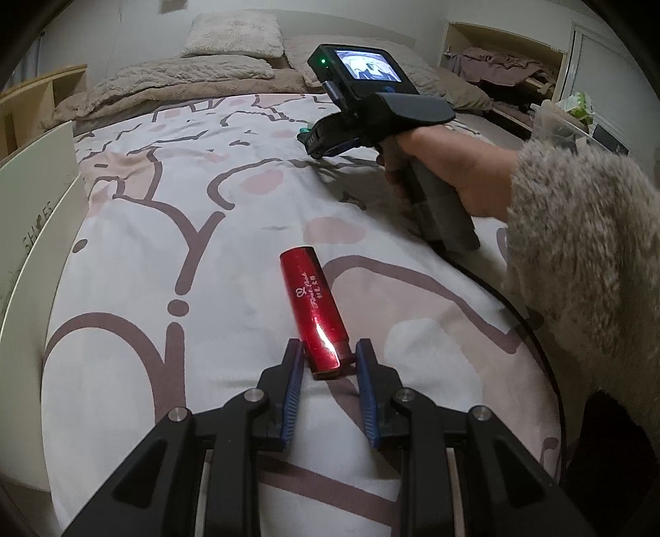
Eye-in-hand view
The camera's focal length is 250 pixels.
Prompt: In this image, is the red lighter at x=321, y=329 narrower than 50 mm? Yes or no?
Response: yes

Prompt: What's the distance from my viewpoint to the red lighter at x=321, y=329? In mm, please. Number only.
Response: 119

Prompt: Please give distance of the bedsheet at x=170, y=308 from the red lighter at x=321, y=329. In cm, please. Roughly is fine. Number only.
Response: 9

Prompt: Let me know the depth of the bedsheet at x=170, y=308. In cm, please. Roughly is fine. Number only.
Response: 12

